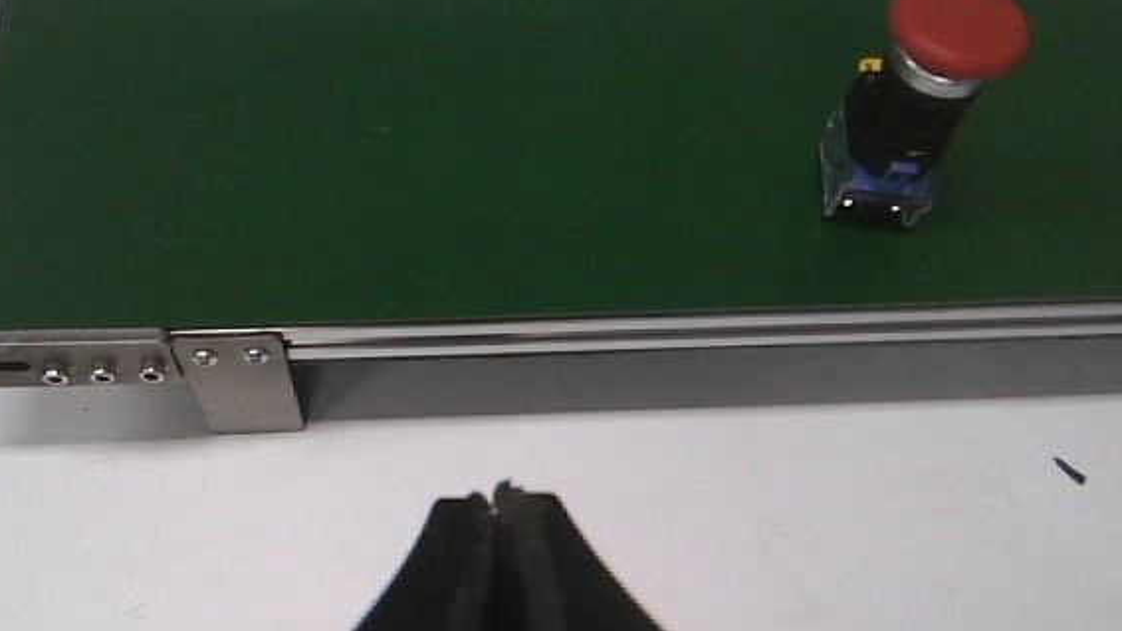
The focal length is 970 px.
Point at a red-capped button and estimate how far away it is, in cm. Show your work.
Location: (960, 28)
Endpoints: (893, 27), (1027, 27)
Apparent size = 1027 - 893 = 134 px
Physical size ≈ 3.8 cm
Depth = focal length × physical size / apparent size = 970 × 3.8 / 134 = 27.5 cm
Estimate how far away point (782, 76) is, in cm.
37.0
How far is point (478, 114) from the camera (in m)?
0.354
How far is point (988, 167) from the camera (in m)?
0.352
